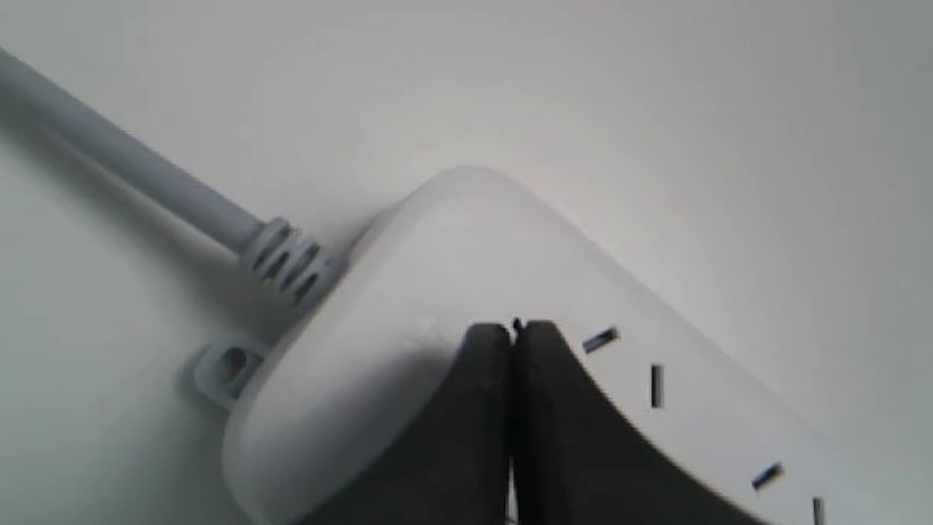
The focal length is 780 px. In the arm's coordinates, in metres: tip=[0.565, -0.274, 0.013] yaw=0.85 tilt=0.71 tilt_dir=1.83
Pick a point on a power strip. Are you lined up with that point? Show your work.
Power strip: pixel (471, 248)
Where the gripper would land if lowered straight down: (417, 404)
Offset right in the image ≈ -0.003 m
Offset up in the image ≈ 0.026 m
Image right, in the arm's axes = (cos(yaw), sin(yaw)) = (cos(0.85), sin(0.85)) = (0.660, 0.751)
Image up, in the arm's axes = (-sin(yaw), cos(yaw)) = (-0.751, 0.660)
Move = offset right * image right + offset up * image up = -0.003 * (0.660, 0.751) + 0.026 * (-0.751, 0.660) = (-0.022, 0.015) m
Target = tip + move = (0.565, -0.274) + (-0.022, 0.015) = (0.543, -0.259) m
Distance to move = sqrt((-0.022)^2 + 0.015^2) = 0.027 m
Lined up (within 0.02 m)? 0.027 >= 0.02, so no
